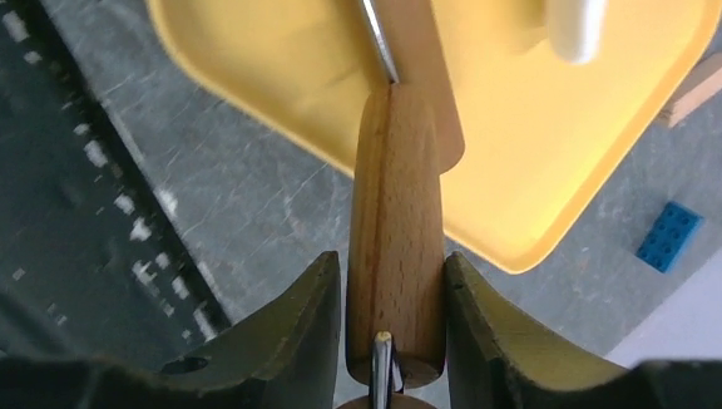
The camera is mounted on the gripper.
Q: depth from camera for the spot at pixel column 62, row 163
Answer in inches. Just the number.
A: 6.5
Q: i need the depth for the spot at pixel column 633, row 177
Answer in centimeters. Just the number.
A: 41.9
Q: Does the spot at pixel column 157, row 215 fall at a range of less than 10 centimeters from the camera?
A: no
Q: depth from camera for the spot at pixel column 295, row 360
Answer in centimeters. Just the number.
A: 8.8
